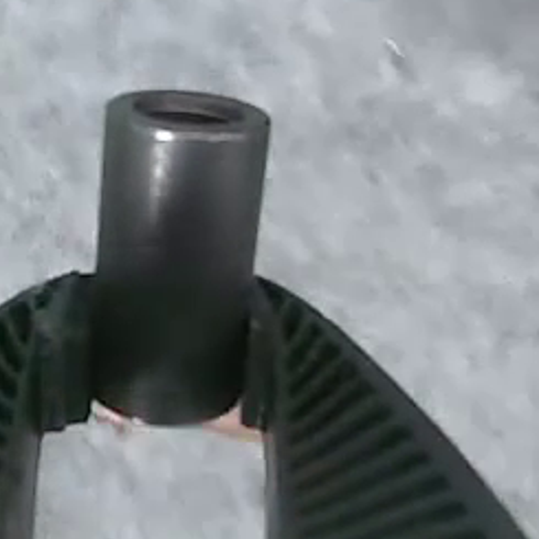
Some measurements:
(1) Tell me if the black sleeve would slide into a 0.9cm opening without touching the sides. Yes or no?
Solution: no
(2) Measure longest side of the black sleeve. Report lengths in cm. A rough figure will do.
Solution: about 4cm
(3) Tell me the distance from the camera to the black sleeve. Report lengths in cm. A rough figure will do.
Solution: about 12cm
